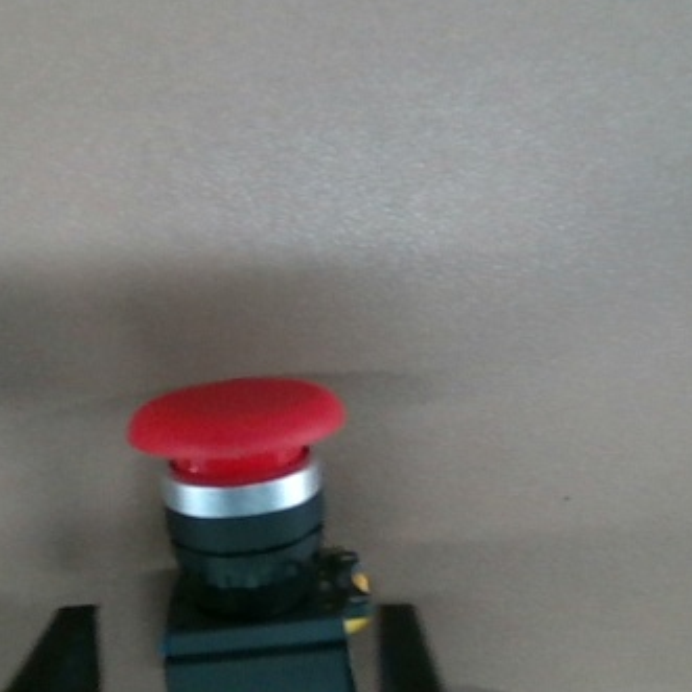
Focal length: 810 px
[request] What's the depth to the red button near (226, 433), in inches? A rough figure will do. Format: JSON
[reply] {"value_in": 5}
